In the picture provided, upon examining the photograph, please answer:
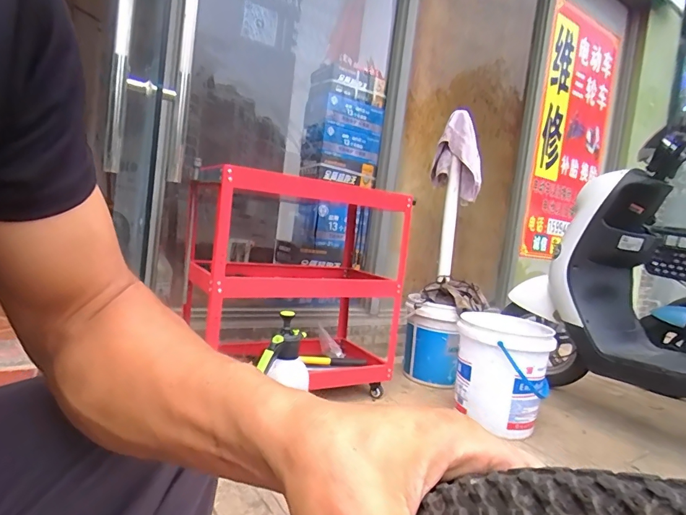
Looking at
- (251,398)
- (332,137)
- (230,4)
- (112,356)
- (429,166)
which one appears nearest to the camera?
(251,398)

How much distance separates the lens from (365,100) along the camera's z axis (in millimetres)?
1718

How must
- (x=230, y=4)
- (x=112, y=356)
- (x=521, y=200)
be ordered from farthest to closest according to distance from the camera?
(x=521, y=200)
(x=230, y=4)
(x=112, y=356)

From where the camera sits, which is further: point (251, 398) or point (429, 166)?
point (429, 166)

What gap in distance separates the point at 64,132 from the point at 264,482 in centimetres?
22.3

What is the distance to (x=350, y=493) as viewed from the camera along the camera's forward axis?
0.159 meters

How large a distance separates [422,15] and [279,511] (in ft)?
5.783

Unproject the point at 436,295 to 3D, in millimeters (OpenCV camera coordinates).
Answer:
(342, 140, 1567)

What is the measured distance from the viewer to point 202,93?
1473mm

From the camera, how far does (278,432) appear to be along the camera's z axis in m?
0.187

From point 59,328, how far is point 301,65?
156.1 cm

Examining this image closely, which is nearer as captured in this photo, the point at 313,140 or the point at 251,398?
the point at 251,398

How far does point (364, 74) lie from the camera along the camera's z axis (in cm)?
168.8

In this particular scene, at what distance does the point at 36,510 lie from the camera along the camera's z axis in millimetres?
311

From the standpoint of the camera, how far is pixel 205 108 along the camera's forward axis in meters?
1.474

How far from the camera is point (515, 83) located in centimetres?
199.5

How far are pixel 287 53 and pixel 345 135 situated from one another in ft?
1.198

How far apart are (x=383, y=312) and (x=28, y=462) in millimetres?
1535

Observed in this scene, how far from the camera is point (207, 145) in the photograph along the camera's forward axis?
147.8 centimetres

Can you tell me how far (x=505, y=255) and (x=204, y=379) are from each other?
219.2cm

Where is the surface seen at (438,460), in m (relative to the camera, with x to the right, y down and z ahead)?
(0.038, 0.082, 0.172)

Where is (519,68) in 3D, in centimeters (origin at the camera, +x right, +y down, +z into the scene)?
(80.7, -86.6, 195.3)

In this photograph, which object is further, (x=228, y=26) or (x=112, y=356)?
(x=228, y=26)
